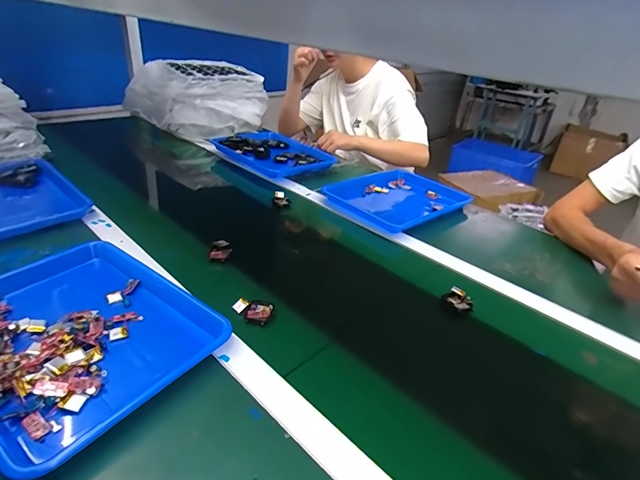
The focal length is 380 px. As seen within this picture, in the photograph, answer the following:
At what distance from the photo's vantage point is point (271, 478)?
1.192 feet

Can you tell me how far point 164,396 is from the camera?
0.414 m

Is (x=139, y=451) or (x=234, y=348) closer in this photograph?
(x=139, y=451)

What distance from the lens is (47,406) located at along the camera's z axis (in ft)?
1.298

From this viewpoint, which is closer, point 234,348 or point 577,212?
point 234,348

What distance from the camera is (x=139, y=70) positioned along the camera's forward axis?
128.5 centimetres

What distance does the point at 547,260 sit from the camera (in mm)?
749

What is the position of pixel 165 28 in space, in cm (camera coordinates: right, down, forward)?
(-42.7, -58.8, 106.4)

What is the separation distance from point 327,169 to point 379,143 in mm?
183

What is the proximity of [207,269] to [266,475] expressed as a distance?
146.3 cm

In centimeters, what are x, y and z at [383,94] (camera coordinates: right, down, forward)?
(18.5, -42.5, 112.2)

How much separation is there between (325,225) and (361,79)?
20.28 inches

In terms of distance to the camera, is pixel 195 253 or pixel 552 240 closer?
pixel 552 240

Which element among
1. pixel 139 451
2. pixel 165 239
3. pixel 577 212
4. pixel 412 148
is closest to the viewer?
pixel 139 451

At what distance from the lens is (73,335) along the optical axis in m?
0.460

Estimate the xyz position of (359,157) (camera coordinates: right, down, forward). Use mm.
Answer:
(127, -264, 1233)

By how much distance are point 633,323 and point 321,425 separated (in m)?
0.601

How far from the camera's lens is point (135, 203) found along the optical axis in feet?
4.811

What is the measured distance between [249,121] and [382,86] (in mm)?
456

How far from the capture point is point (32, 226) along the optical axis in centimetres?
69.0

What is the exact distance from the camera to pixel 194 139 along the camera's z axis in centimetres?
119.5

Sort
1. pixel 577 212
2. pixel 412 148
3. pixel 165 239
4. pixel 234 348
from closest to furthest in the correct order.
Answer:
1. pixel 234 348
2. pixel 577 212
3. pixel 412 148
4. pixel 165 239

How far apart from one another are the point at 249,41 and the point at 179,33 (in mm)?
350
